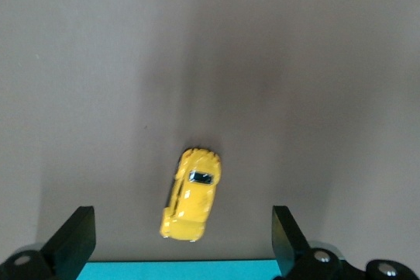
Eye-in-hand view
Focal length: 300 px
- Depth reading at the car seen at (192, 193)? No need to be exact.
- Around 309mm.
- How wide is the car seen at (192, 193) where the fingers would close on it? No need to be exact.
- Around 45mm.
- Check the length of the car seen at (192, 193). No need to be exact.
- Around 105mm.
